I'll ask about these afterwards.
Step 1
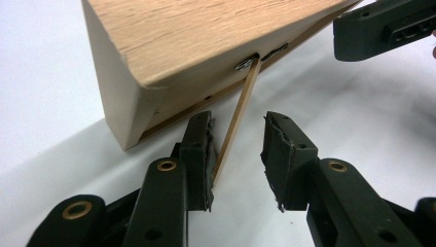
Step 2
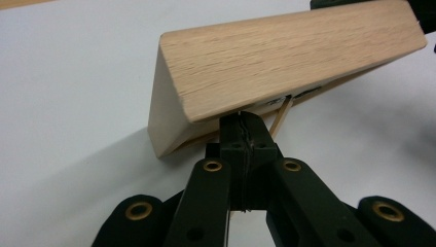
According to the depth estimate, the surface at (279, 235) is 2.7 inches from the camera.
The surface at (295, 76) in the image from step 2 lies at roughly 2.9 inches from the camera.
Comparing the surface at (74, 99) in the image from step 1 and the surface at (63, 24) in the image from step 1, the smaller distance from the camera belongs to the surface at (74, 99) in the image from step 1.
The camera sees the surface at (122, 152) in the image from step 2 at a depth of 6.7 inches.
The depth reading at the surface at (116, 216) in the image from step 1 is 2.6 inches.
